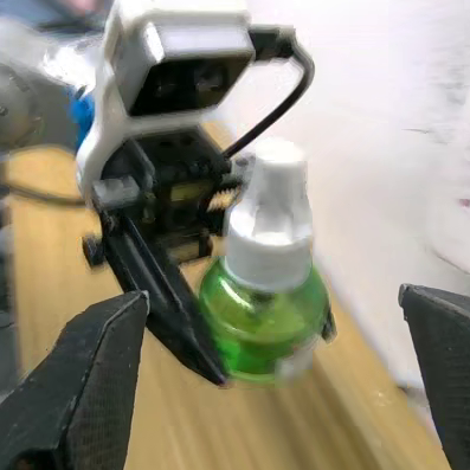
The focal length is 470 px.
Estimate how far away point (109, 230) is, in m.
0.203
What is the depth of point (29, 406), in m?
0.064
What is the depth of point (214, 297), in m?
0.167
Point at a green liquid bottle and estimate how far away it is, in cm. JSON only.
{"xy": [264, 297], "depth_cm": 16.0}
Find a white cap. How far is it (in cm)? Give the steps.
Pixel: (269, 226)
Endpoints: (268, 139), (268, 290)
Size in pixels = 290 - 139 = 151 px
Actual size ≈ 5.0 cm
Depth = focal length × actual size / size in pixels = 470 × 5.0 / 151 = 15.6 cm
